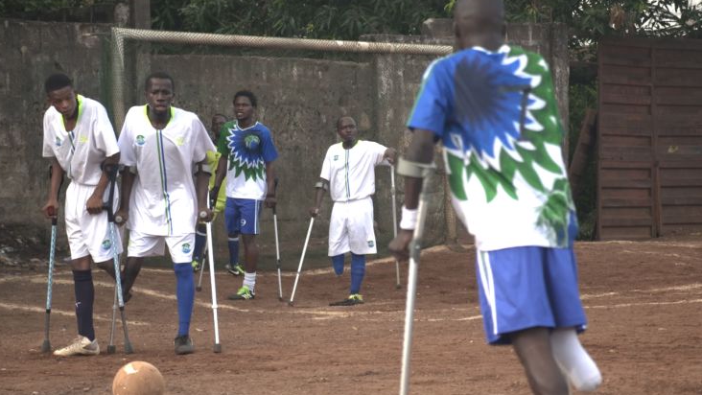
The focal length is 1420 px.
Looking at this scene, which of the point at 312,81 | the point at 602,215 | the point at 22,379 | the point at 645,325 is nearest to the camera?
the point at 22,379

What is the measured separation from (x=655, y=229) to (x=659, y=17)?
333cm

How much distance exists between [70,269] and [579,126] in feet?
28.8

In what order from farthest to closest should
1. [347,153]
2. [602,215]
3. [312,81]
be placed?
[602,215], [312,81], [347,153]

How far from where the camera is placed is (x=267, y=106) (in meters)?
17.2

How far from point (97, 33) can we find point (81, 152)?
24.7 feet

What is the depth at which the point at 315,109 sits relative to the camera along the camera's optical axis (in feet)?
57.8

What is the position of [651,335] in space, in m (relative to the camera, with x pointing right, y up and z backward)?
(2.16, -0.99, -10.24)

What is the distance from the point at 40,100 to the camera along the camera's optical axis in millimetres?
16681

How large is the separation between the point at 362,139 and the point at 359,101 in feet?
1.80

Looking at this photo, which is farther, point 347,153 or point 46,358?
point 347,153

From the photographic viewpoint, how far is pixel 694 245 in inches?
727

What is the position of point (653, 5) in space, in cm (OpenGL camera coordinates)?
(458, 291, -2162)

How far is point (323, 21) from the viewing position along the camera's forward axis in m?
20.7

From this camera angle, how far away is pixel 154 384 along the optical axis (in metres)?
7.51

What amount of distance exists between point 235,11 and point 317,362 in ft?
42.1

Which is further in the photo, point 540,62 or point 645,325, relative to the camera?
point 645,325

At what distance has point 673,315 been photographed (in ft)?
38.2

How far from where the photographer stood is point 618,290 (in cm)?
1481

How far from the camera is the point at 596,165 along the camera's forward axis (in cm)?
2100

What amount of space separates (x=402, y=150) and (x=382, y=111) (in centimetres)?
55

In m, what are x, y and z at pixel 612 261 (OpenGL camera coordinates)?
(3.06, -0.75, -16.70)

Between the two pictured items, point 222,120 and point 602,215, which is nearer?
point 222,120
